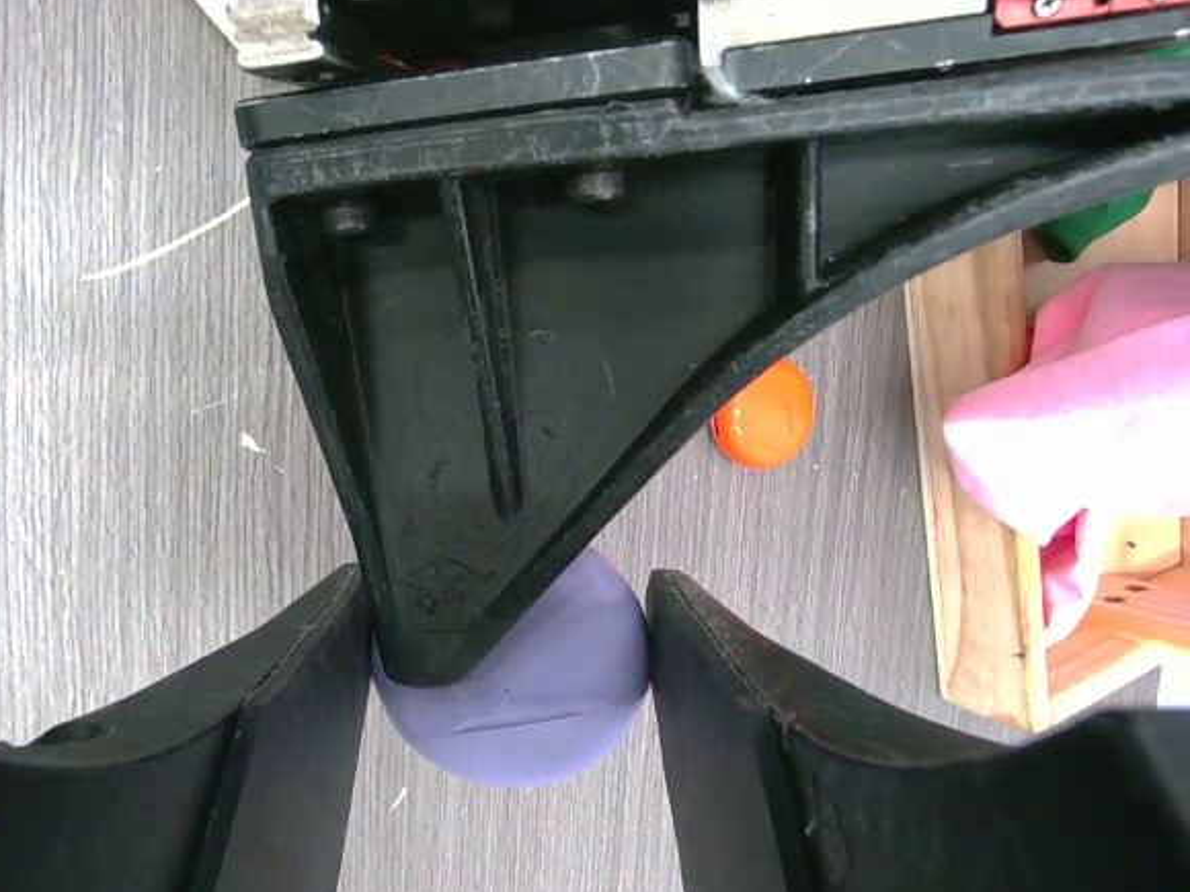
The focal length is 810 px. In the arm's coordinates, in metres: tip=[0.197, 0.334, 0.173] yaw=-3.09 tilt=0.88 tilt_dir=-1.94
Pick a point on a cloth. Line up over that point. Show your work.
Cloth: at (1069, 446)
Where the gripper would land: (323, 497)
Error right in the image ≈ 0.260 m
Error up in the image ≈ 0.019 m
Image right, in the arm's axes = (cos(yaw), sin(yaw)) = (cos(-3.09), sin(-3.09)) = (-0.999, -0.052)
Image up, in the arm's axes = (-sin(yaw), cos(yaw)) = (0.052, -0.999)
Move = error right × image right + error up × image up = 0.260 × (-0.999, -0.052) + 0.019 × (0.052, -0.999) = (-0.259, -0.033) m
New position = tip + move = (0.197, 0.334) + (-0.259, -0.033) = (-0.062, 0.301) m
Length of the move = √((-0.259)² + (-0.033)²) = 0.261 m
Lined up to begin with (within 0.02 m)? 0.261 ≥ 0.02, so no
